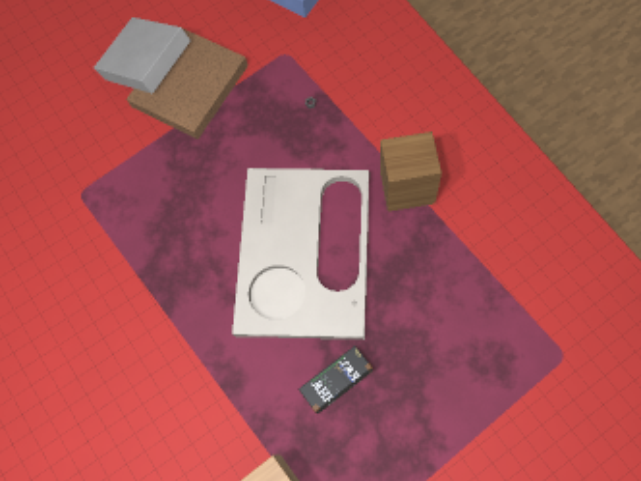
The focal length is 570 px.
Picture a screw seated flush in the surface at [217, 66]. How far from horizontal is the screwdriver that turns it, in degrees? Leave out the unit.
90
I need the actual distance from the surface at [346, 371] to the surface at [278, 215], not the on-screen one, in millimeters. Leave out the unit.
166
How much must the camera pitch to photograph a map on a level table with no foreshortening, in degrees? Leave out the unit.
22
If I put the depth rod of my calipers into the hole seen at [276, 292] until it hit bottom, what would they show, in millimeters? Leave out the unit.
8
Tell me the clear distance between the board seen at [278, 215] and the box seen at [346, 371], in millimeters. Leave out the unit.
10
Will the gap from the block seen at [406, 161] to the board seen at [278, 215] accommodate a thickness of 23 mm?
no
